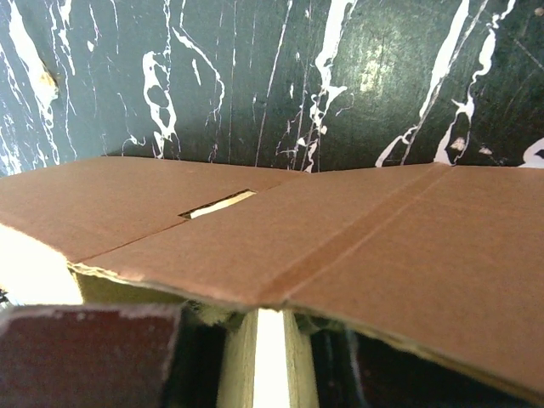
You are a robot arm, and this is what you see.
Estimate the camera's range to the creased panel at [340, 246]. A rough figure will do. ~6 centimetres
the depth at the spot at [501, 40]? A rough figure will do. ~8 centimetres
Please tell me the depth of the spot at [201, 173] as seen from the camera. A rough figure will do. ~14 centimetres
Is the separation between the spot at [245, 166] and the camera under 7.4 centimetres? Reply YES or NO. NO
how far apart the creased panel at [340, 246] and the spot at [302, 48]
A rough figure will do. ~8 centimetres
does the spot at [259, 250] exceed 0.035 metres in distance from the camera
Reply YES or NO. YES
